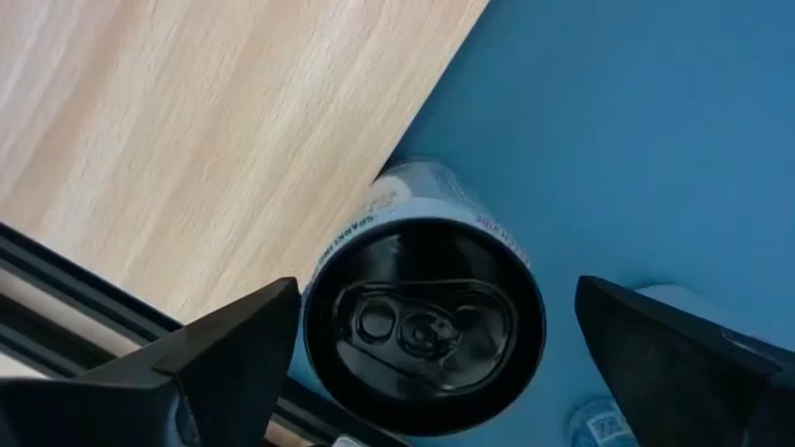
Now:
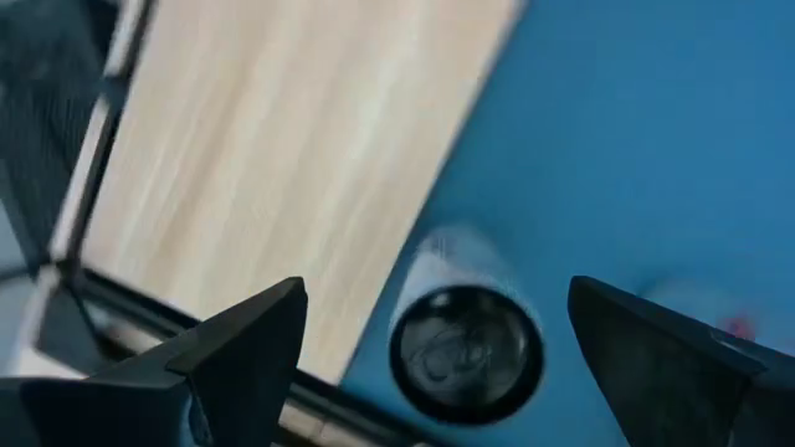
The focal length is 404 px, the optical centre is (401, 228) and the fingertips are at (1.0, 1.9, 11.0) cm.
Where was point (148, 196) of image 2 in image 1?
[13, 90]
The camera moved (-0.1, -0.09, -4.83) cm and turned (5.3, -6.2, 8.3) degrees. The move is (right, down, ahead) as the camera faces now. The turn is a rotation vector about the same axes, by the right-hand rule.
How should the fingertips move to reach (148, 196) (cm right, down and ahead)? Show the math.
Same point in image 1: (13, 90)
Lens distortion: small
Without the rotation = (13, 90) rotated by (-5.3, 6.2, -8.3) degrees = (84, 189)
Shift in x = 84 - 148 = -64 px
Pixels from centre = 84 - 401 = -317 px
Depth = (focal length * move right - pixels from centre * move ahead) / shift = (404 * (-0.1) - (-317) * (-4.83)) / (-64) = (-40.4 - 1531.11) / (-64) = -1571.51 / (-64) = 24.6 cm
Right of the camera ~ -15.6 cm
Down from the camera ~ -1.9 cm
From the fingertips = (right, down, depth) - fingertips = (-15.6, -1.9, 24.6) - (1.0, 1.9, 11.0) = (-16.6, -3.8, 13.6) cm
Between the fingers? no
